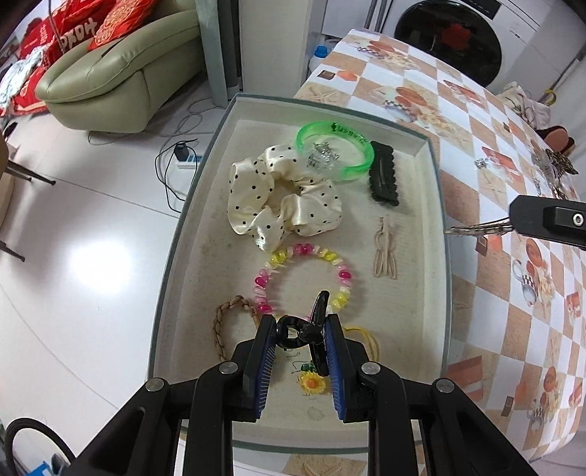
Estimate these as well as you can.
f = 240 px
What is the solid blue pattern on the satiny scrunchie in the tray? The scrunchie isn't solid blue; it's cream with dark polka dots.
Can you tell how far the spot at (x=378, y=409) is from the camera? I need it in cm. Approx. 5 cm
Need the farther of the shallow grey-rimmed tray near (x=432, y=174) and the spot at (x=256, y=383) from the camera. The shallow grey-rimmed tray near (x=432, y=174)
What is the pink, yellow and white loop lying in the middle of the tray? A beaded bracelet
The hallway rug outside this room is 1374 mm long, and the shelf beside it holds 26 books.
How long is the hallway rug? 1374 mm
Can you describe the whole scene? A pale tray with a dark rim holds hair accessories and jewellery, including a spotted scrunchie and a beaded loop. It sits beside a checked, patterned tablecloth, with a green padded seat and a white floor to the left. Black gripper parts reach in from the bottom and the right.
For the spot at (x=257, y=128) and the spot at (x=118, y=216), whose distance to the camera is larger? The spot at (x=118, y=216)
